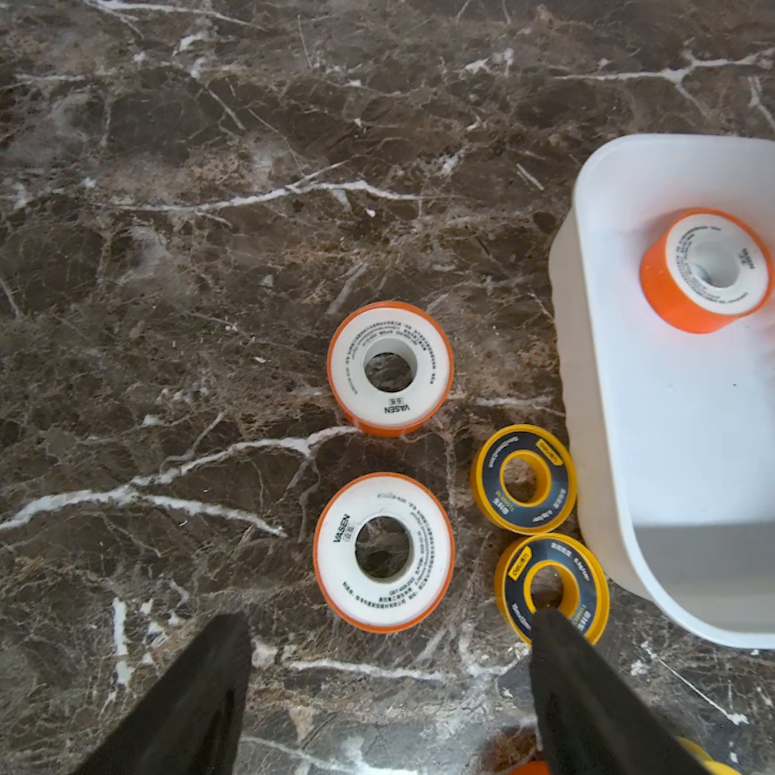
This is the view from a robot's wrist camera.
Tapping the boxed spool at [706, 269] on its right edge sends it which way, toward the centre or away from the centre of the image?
toward the centre
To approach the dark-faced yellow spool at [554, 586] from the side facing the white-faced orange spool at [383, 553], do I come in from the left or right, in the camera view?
left
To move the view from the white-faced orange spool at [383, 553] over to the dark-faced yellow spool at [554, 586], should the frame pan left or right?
right
